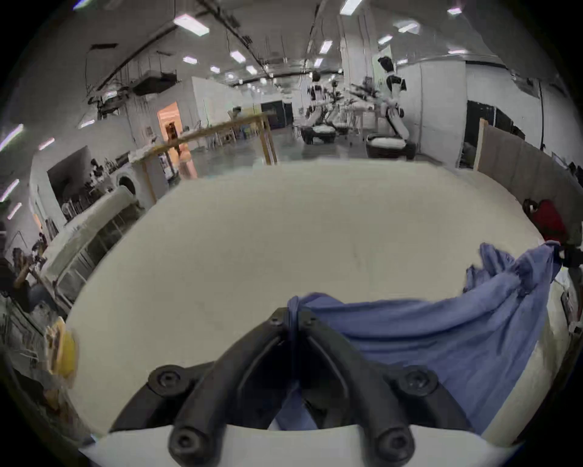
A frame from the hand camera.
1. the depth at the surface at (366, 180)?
22.6 in
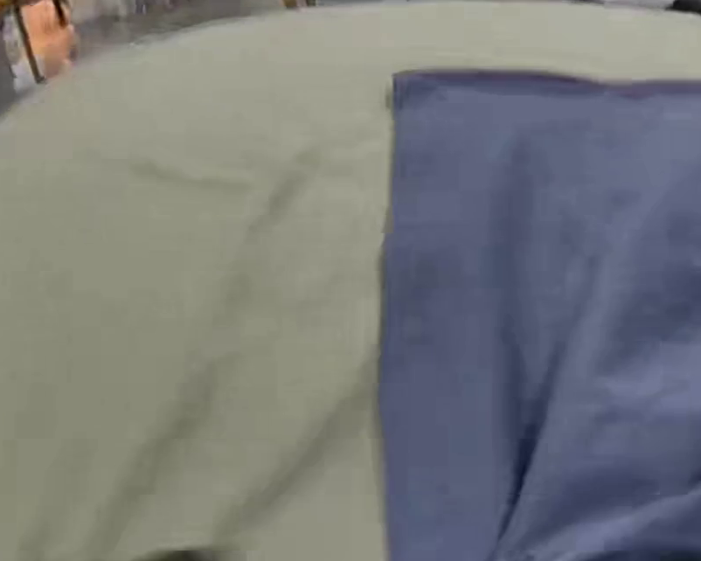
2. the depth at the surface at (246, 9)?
179.2 in
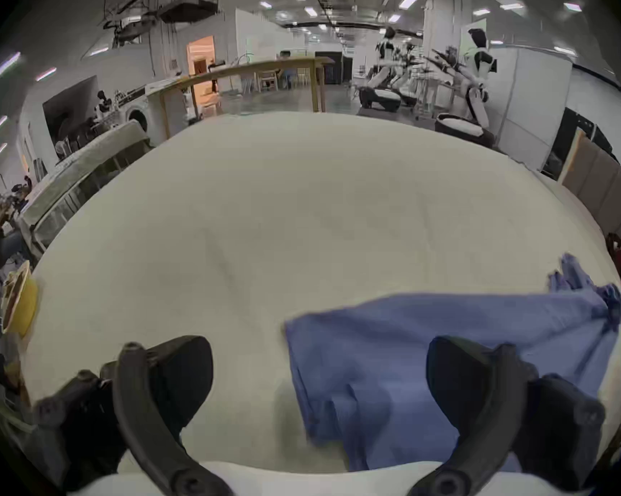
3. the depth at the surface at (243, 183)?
13.2 in
